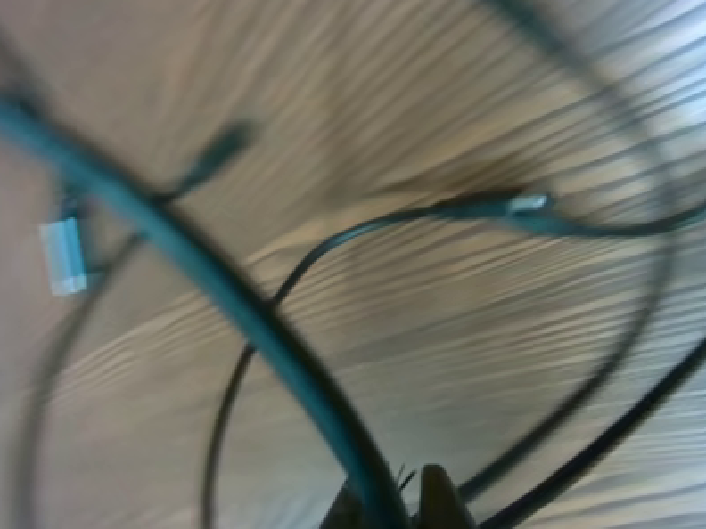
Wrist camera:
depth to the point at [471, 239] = 253 mm.
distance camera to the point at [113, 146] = 413 mm.
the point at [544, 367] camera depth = 248 mm.
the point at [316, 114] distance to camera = 287 mm.
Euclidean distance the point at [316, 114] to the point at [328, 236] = 62 mm.
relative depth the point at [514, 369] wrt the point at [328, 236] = -49 mm.
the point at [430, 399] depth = 299 mm.
